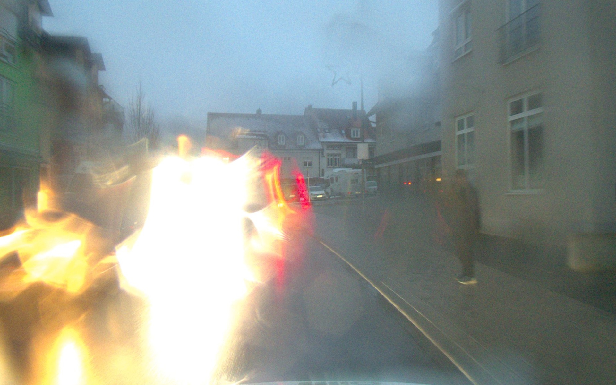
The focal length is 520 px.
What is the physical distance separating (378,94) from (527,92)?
27.6 meters

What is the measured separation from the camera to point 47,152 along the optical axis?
85.2ft

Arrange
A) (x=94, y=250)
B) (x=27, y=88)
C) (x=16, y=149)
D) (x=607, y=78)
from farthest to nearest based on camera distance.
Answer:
1. (x=27, y=88)
2. (x=16, y=149)
3. (x=607, y=78)
4. (x=94, y=250)

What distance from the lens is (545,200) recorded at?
1248 centimetres

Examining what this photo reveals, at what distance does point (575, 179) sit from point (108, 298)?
9.69 metres

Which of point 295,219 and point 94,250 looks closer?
point 94,250

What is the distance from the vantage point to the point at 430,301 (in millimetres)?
6936

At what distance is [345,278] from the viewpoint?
9.07 m

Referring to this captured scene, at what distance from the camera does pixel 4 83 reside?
19.8 metres

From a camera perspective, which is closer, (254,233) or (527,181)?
(527,181)

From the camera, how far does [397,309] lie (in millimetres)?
6924

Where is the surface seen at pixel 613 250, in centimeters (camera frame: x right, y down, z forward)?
(502, 97, 865)

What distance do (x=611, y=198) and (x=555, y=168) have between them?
5.01 ft

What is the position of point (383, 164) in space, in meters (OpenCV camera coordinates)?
(5.35, -1.81, 39.24)

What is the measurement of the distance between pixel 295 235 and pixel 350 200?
2632cm

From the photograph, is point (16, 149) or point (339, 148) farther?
point (339, 148)

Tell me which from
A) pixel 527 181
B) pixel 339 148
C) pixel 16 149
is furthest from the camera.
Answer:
pixel 339 148

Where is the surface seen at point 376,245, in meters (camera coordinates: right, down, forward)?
(1.70, 1.42, 13.80)

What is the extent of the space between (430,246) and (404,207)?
22809 millimetres

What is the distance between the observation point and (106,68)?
3687 centimetres

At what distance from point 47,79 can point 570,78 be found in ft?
79.5

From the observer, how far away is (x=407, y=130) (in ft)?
113

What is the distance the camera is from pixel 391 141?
37826mm
